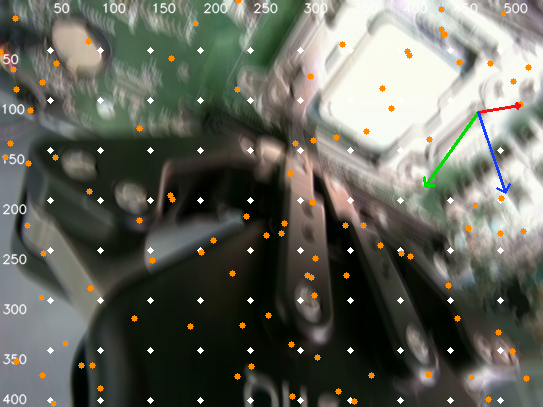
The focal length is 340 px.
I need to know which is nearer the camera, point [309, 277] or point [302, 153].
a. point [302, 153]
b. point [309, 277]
b
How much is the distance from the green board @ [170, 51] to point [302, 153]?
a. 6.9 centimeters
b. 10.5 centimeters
a
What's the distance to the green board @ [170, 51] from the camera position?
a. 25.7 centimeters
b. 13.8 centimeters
b
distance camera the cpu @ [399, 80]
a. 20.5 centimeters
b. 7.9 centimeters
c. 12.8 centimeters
c
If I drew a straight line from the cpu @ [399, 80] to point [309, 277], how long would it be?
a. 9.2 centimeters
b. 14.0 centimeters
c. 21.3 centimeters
a
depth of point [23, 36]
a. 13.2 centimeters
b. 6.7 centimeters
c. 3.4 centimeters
a
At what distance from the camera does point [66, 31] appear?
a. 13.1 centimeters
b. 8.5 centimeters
a
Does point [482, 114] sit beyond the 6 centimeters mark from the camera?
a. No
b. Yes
b
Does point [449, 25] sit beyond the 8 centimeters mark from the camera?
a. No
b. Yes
b
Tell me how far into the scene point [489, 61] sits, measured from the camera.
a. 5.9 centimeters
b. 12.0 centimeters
b
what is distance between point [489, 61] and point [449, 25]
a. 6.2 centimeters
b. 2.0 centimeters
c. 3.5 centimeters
b
